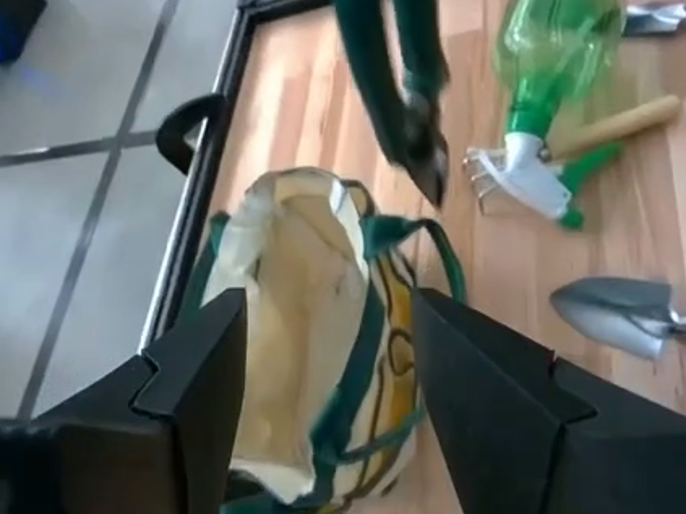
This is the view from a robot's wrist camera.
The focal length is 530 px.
the bag at (x=300, y=323) distance from fingertips (cm):
19.3
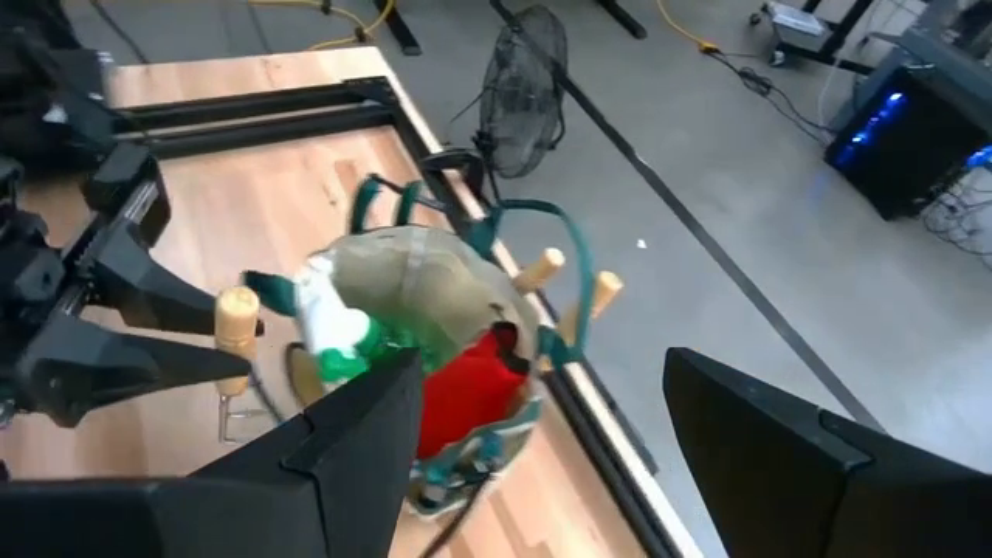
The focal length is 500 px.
the bag at (x=427, y=316) distance from fingertips (cm):
31.8
